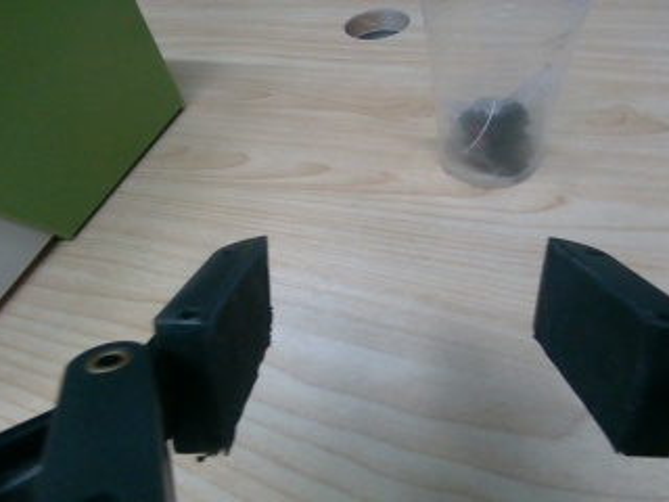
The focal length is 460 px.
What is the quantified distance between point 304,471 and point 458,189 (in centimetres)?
14.1

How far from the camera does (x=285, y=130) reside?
0.890 feet

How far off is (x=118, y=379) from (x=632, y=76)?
29.8cm

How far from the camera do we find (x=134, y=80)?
0.26 meters

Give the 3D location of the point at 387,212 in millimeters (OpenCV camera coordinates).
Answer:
(25, -18, 214)

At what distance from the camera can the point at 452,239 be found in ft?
0.65

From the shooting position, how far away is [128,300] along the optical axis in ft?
0.68

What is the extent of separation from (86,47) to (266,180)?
10.9 cm

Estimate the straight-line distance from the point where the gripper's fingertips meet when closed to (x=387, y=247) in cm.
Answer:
9.0

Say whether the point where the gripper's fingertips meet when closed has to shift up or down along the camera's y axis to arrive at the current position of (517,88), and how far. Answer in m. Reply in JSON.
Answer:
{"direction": "up", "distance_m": 0.071}

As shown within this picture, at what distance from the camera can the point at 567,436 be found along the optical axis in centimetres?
13.9

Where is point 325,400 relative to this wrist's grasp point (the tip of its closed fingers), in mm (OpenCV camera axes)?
(-18, 45, 49)

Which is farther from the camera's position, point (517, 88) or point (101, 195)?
point (101, 195)

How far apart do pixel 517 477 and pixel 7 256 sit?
0.23 meters

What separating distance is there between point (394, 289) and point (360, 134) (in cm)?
10.8

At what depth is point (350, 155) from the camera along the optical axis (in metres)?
0.25

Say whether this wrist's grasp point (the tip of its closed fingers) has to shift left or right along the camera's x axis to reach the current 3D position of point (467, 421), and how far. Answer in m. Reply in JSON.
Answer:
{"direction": "right", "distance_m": 0.029}

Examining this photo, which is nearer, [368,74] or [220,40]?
[368,74]

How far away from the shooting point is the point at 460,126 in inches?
7.53

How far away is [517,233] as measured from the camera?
19.3cm

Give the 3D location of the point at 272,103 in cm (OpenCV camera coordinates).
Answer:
(-3.9, -9.4, 29.3)

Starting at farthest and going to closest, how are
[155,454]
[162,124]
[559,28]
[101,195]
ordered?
[162,124] → [101,195] → [559,28] → [155,454]

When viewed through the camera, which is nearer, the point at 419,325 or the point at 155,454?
the point at 155,454

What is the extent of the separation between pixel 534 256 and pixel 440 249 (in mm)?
39

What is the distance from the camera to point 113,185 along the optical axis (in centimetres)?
25.8

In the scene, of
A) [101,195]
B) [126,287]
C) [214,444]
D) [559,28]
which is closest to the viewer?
[214,444]

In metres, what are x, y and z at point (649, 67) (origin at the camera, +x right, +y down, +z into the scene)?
(0.182, -0.106, 0.252)
